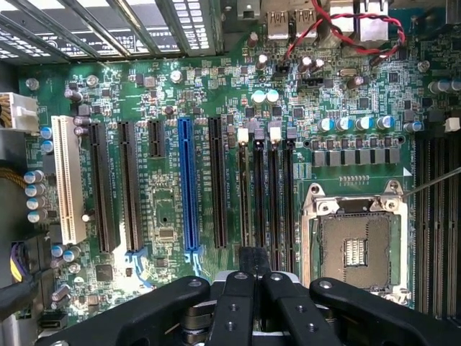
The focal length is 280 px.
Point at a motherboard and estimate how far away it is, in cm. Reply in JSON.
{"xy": [176, 162], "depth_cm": 20.2}
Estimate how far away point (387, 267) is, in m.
0.205
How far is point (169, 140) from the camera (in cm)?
20.1
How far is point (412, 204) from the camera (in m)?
0.203
